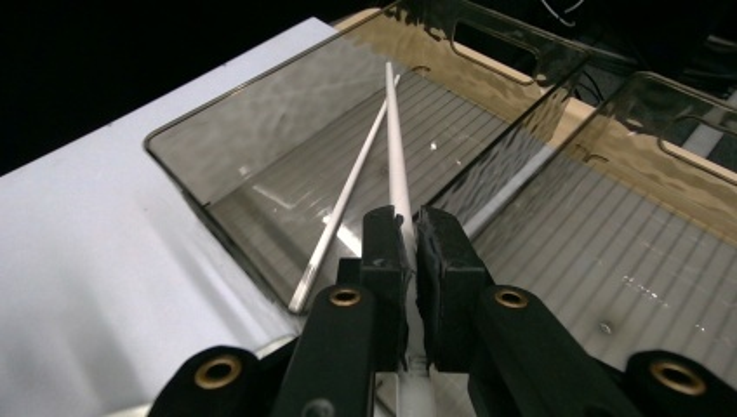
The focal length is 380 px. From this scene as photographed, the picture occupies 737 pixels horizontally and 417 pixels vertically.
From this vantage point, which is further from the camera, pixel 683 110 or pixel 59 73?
pixel 59 73

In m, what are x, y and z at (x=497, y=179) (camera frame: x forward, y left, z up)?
(0.263, -0.090, 0.020)

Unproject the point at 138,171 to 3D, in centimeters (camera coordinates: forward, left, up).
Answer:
(31.9, 19.5, 3.2)

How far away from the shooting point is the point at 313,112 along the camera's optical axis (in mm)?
315

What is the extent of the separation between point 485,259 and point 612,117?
140 mm

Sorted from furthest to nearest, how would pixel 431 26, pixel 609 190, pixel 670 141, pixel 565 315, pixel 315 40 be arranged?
pixel 315 40 → pixel 431 26 → pixel 609 190 → pixel 670 141 → pixel 565 315

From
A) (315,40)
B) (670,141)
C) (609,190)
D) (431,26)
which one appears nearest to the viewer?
(670,141)

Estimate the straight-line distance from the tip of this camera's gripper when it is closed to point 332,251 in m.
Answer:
0.156

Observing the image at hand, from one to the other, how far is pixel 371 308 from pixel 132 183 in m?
0.316

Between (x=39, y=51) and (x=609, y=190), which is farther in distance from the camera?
(x=39, y=51)

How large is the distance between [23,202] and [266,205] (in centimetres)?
20.4

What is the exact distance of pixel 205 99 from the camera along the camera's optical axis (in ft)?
1.215

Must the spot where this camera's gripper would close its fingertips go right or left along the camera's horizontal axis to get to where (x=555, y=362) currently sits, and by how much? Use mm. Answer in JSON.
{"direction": "right", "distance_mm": 18}

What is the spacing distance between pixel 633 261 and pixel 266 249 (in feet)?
0.808

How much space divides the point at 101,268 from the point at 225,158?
0.381ft

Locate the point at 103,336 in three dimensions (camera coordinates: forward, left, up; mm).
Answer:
(238, 168, -81)

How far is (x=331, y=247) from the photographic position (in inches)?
10.42

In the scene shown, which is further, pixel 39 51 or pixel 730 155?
pixel 39 51

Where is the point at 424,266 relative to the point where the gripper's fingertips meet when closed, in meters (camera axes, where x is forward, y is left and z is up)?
(-0.027, -0.004, -0.007)

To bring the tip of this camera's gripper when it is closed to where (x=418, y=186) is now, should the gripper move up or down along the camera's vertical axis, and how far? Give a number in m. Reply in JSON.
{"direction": "up", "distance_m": 0.023}

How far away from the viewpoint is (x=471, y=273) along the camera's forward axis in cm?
7.1

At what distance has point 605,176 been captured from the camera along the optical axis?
0.287 meters

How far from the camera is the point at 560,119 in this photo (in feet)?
1.005

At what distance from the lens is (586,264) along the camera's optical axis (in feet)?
0.807

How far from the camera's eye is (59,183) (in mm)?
316

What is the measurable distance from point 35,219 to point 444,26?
37.2 cm

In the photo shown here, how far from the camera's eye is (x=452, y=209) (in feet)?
0.726
